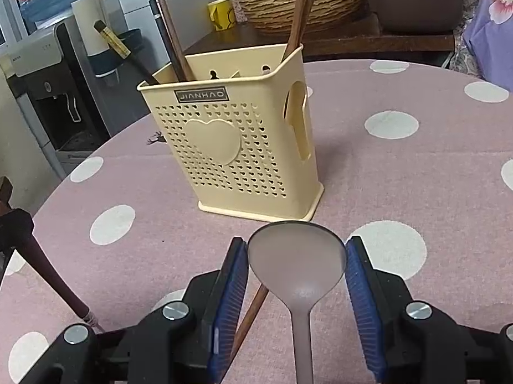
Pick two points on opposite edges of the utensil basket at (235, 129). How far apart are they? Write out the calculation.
Actual span: about 16.9 cm
Opposite edges: (217, 51), (242, 217)
Apparent span = sqrt((242 - 217)^2 + (217 - 51)^2) = 168 px
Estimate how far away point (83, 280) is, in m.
0.306
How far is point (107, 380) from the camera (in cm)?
6.1
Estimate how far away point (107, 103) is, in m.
0.916
